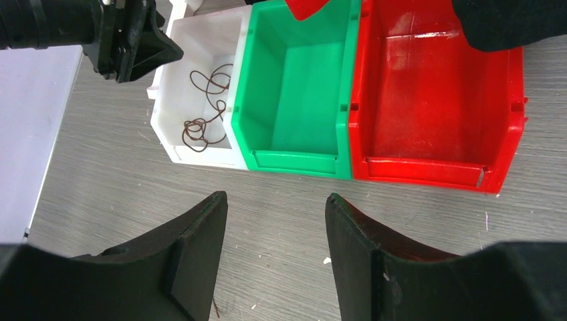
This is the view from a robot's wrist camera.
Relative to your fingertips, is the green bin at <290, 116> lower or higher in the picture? Higher.
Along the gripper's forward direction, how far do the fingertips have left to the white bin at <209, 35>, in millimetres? 287 mm.
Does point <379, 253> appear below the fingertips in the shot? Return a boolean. True.
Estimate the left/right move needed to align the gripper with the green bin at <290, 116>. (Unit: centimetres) 1.7 cm right.
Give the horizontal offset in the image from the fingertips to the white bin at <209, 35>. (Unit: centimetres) 8.8 cm left.
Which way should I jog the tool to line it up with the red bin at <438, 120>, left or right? Right.
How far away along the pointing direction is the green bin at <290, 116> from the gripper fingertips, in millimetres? 194 mm.
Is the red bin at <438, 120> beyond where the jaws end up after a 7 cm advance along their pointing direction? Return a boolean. True
